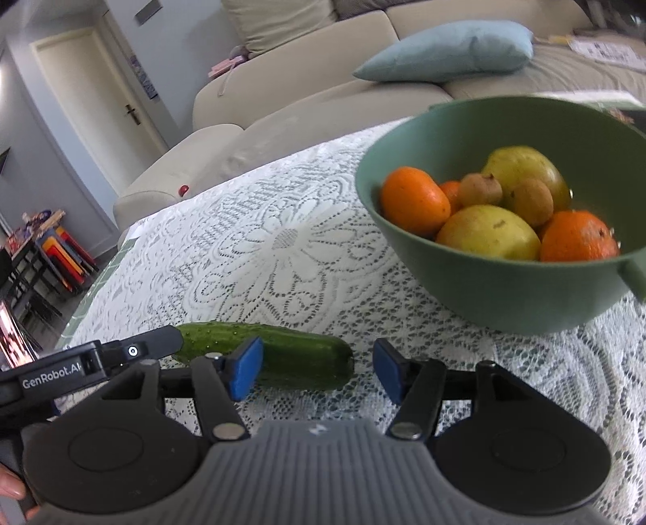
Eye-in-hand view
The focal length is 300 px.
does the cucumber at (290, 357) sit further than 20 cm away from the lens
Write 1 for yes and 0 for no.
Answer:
0
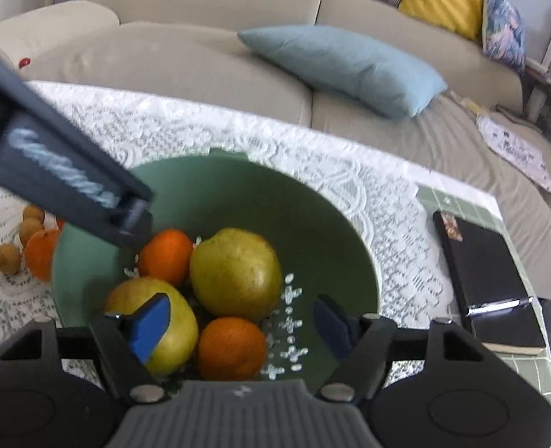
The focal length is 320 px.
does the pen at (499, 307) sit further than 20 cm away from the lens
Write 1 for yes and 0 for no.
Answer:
1
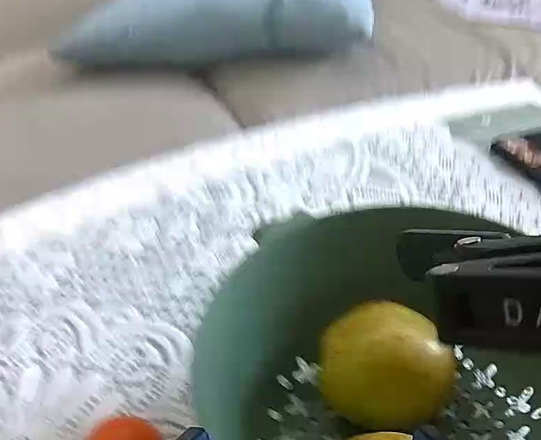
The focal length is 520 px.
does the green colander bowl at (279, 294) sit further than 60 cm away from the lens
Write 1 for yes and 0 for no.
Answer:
0
